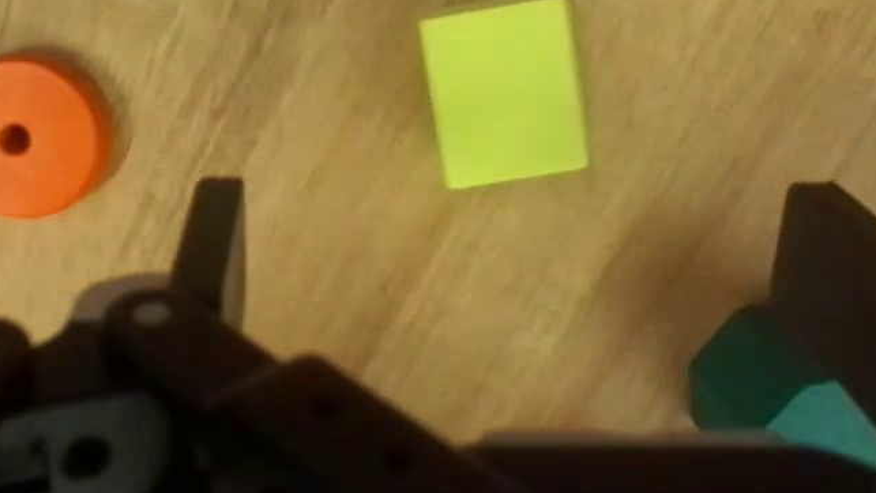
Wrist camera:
how wide would u say the yellow cube is
In cm, please. Number only.
Answer: 2.9
